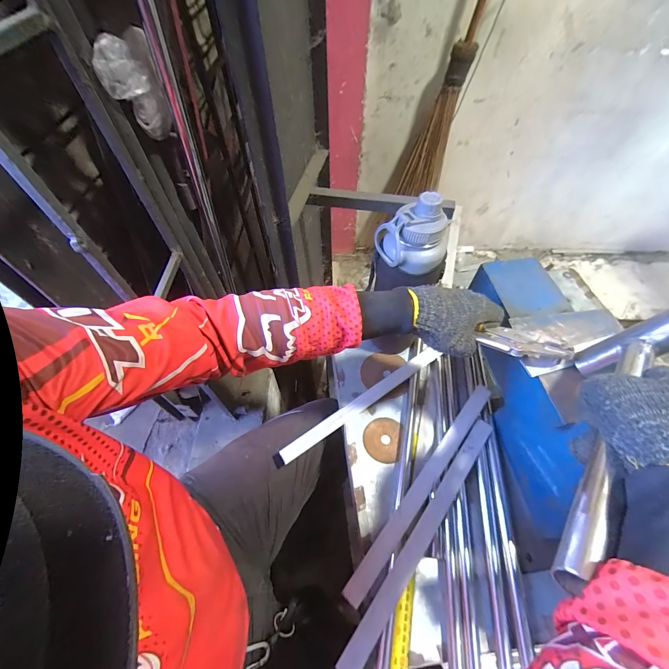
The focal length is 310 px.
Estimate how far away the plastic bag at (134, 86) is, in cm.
32.6
